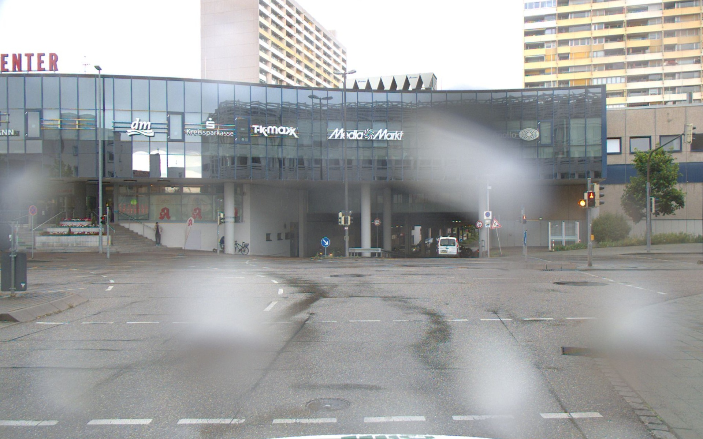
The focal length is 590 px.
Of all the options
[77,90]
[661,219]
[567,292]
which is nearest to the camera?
[567,292]

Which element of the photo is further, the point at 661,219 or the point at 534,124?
the point at 661,219

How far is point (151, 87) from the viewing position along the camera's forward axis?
139 feet

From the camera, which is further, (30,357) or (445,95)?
(445,95)

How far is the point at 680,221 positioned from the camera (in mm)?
51059

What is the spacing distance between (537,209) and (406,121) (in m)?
15.8

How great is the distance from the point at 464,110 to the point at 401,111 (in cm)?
517

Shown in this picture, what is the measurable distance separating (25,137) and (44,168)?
8.49ft

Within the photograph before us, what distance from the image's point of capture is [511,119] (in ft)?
156

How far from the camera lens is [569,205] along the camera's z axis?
53602 millimetres

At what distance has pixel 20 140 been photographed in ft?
123

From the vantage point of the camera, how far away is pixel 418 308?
1082 cm

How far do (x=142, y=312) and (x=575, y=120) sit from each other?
1682 inches

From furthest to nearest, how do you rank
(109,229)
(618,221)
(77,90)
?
(618,221) → (77,90) → (109,229)

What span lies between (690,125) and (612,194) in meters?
8.34

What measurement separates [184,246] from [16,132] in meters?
14.2

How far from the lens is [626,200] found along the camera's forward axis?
47.1 meters

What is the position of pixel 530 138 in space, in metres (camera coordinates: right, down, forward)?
(13.76, -5.88, 46.87)

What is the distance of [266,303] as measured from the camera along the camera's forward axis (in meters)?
12.1

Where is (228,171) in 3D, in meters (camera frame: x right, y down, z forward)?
(-9.59, -3.13, 43.93)

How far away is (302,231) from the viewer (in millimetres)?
59815

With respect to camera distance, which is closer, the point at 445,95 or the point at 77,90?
the point at 77,90

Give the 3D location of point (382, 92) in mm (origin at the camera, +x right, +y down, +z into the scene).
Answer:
(2001, -9419, 47290)
